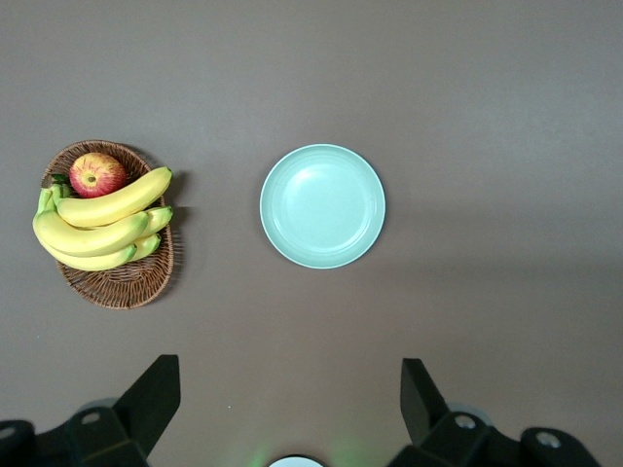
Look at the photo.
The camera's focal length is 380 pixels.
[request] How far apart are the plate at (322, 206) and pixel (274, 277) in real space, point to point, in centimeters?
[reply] 14.8cm
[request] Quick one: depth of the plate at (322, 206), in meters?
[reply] 0.613m
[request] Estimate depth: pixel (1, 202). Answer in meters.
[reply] 0.640m
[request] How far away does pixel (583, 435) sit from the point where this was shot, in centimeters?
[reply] 67.5cm
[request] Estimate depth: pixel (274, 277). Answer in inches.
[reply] 25.5in
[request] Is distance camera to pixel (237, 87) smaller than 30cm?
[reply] No
